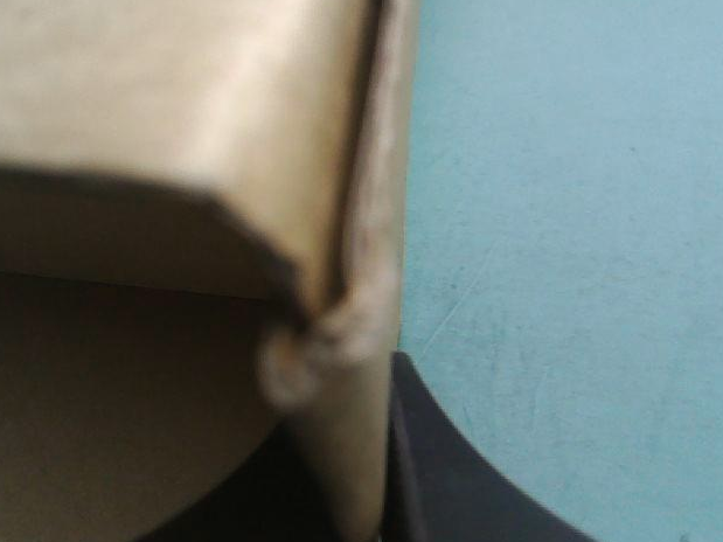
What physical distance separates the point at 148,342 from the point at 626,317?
0.191 m

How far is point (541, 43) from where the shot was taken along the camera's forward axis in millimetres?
325

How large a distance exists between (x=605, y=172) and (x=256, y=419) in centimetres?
19.5

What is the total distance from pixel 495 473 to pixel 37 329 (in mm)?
212

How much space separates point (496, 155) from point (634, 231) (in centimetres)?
7.2

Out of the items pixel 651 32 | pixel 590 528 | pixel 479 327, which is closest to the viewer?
pixel 590 528

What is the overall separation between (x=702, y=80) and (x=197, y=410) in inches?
11.70

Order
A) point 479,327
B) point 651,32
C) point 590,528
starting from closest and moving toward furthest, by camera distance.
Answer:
point 590,528, point 479,327, point 651,32

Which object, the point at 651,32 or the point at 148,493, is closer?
the point at 148,493

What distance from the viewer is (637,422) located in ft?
0.707

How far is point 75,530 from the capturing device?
20.4cm

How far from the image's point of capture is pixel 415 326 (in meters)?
0.239

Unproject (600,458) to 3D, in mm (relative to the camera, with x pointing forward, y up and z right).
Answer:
(210, -66, 84)

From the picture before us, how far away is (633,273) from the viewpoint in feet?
0.809

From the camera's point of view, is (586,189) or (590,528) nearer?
(590,528)

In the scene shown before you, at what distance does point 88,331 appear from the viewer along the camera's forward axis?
0.231 m

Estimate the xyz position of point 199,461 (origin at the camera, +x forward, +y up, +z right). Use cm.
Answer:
(21.0, -6.8, -5.8)

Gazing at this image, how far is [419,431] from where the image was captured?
0.088 m

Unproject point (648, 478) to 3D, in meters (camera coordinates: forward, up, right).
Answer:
(0.206, -0.071, 0.099)

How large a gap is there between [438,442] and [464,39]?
297mm

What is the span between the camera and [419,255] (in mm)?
257

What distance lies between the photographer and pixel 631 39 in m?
0.323
